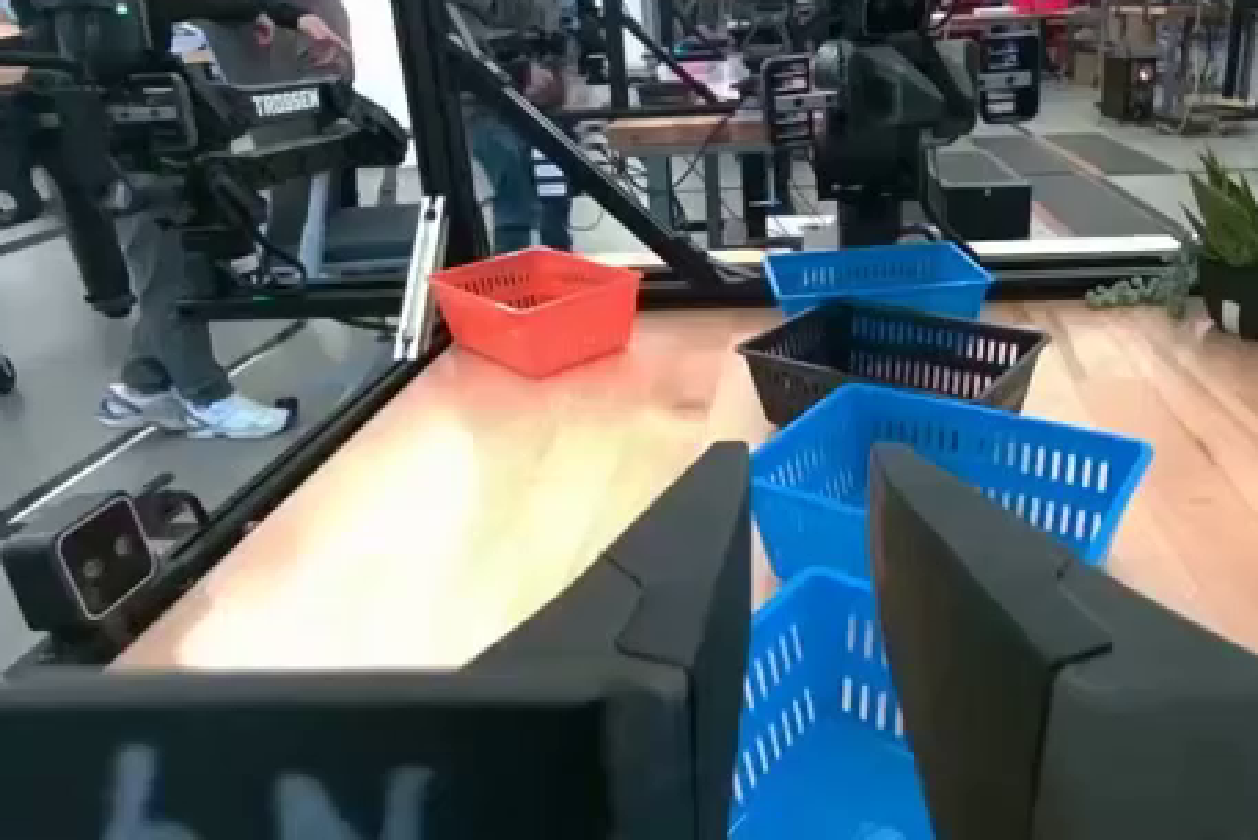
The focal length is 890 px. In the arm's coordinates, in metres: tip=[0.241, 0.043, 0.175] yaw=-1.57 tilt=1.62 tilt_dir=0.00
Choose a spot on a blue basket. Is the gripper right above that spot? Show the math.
Blue basket: at (827, 783)
Spot straight below the gripper: below the image
Gap right in the image ≈ 0.007 m
Gap up in the image ≈ 0.137 m
Image right, in the arm's axes = (cos(yaw), sin(yaw)) = (cos(-1.57), sin(-1.57)) = (0.001, -1.000)
Image up, in the arm's axes = (-sin(yaw), cos(yaw)) = (1.000, 0.001)
Move = gap right × image right + gap up × image up = 0.007 × (0.001, -1.000) + 0.137 × (1.000, 0.001) = (0.137, -0.007) m
Goal = tip + move = (0.241, 0.043) + (0.137, -0.007) = (0.378, 0.036) m
Length of the move = √(0.137² + (-0.007)²) = 0.137 m
Lined up (within 0.02 m)? 0.137 ≥ 0.02, so no
